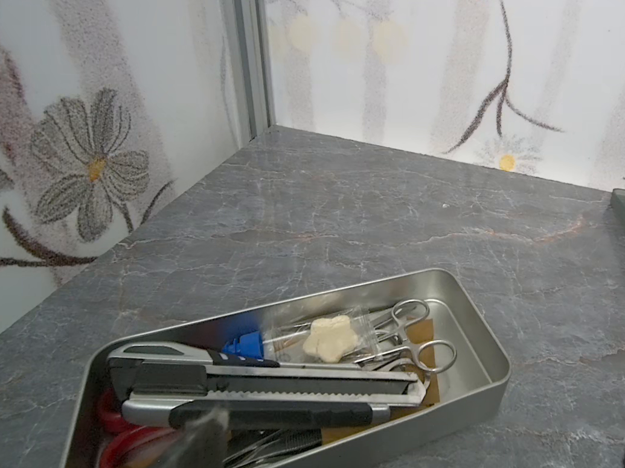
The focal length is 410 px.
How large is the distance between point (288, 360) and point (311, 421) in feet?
0.144

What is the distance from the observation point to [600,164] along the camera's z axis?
39.7 cm

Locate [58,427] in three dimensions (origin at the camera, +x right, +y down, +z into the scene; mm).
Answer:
(-116, 86, 240)

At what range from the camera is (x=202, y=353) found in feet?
0.760

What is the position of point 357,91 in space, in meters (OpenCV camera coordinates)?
(0.055, -0.159, 0.478)

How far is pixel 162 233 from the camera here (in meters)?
0.358

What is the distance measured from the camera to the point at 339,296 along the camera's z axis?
25.9cm

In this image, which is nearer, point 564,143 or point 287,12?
point 564,143

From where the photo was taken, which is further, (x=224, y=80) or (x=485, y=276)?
(x=224, y=80)

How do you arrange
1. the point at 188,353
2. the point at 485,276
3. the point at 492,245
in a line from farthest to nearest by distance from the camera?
the point at 492,245 → the point at 485,276 → the point at 188,353

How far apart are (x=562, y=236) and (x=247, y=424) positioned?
0.942 ft

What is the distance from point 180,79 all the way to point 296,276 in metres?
0.239

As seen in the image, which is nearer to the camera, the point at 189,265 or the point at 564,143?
the point at 189,265

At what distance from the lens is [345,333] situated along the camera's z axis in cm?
24.7

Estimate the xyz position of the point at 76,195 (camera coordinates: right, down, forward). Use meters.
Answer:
(-0.173, -0.030, 0.370)

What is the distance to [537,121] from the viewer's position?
0.406 metres

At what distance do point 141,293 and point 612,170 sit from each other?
469mm

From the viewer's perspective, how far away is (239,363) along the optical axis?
0.227 metres

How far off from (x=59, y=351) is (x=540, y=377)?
0.912ft

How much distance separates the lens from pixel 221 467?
0.107 meters

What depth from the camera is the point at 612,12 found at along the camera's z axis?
32.7cm

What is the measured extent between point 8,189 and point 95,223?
0.070m

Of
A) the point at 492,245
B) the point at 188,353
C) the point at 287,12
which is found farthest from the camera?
the point at 287,12
